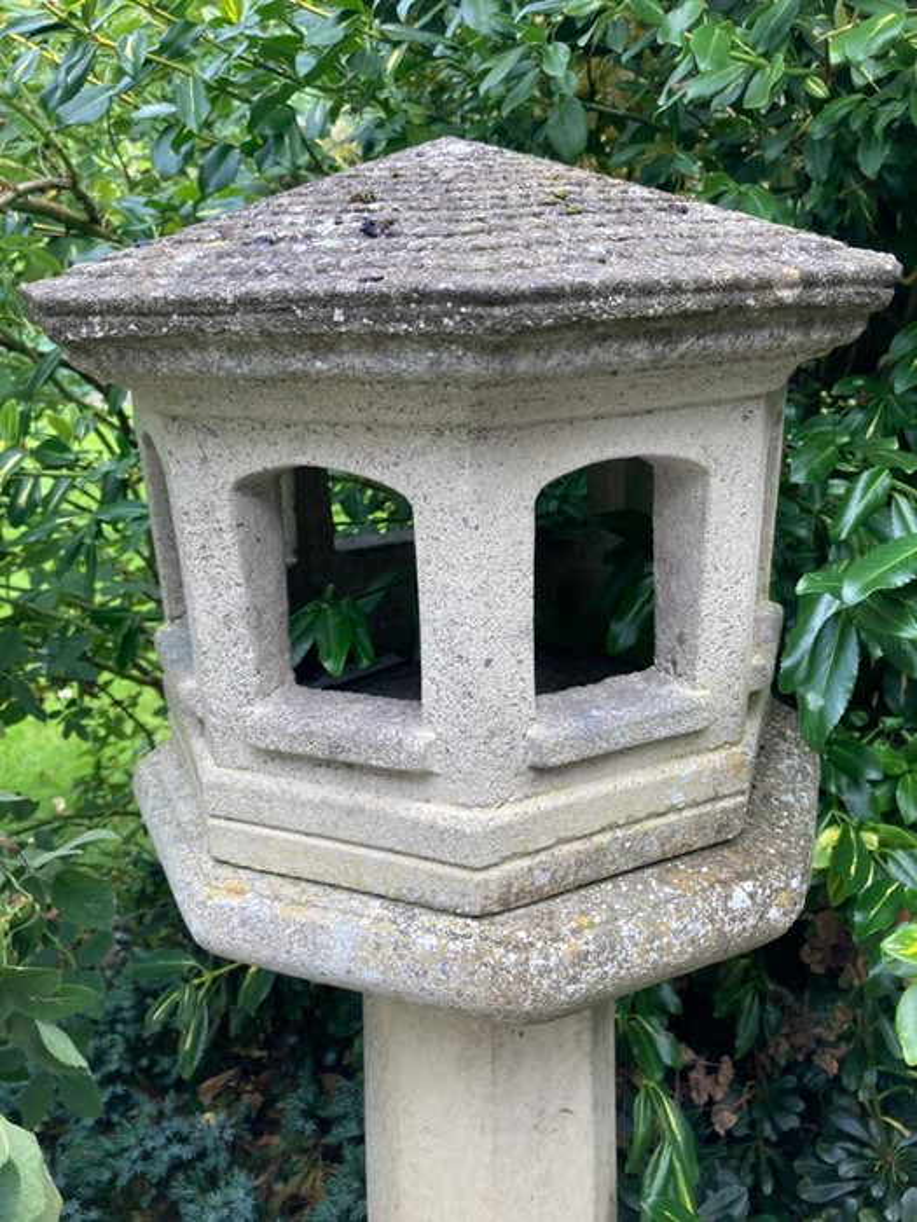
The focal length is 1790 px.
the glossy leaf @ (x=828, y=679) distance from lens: 93.1 cm
